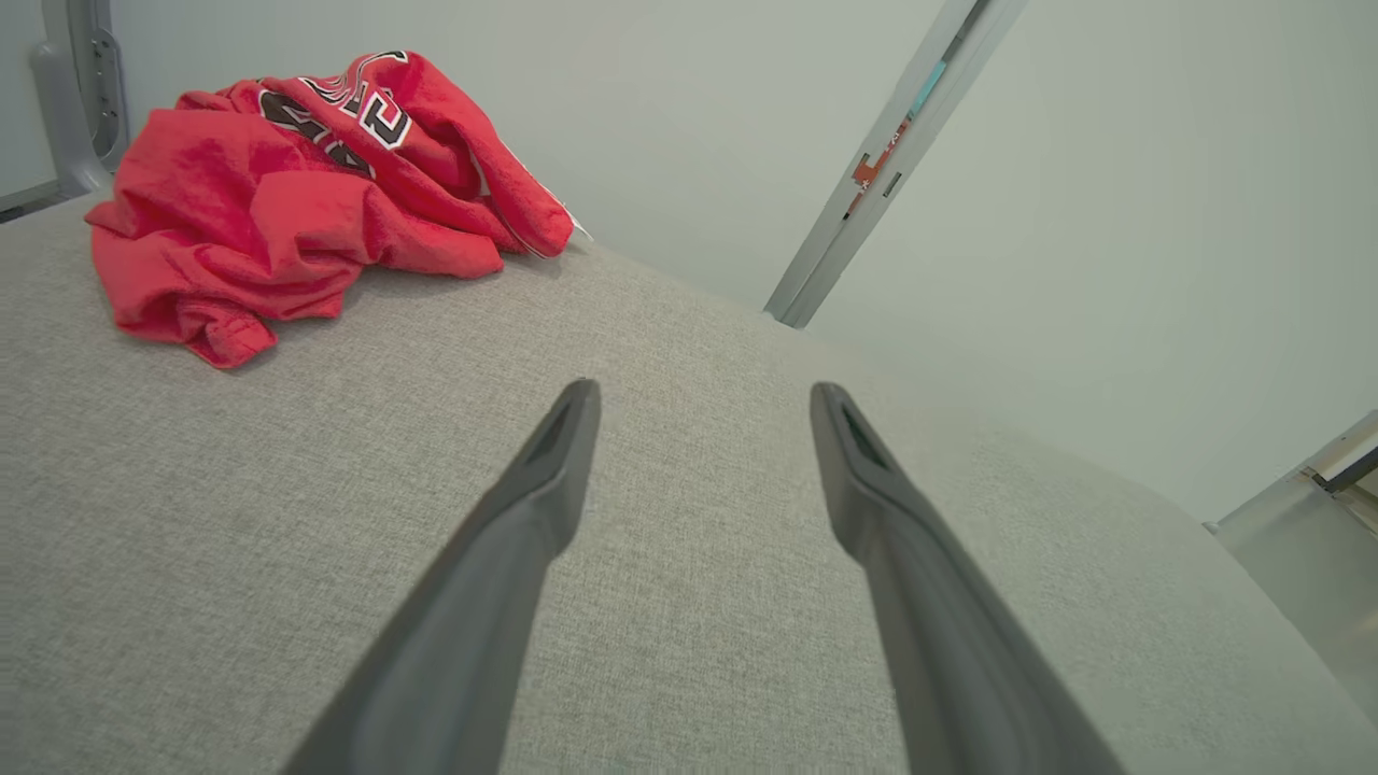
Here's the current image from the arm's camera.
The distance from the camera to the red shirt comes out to 9.3 in.
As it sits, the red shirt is 3.3 in tall.
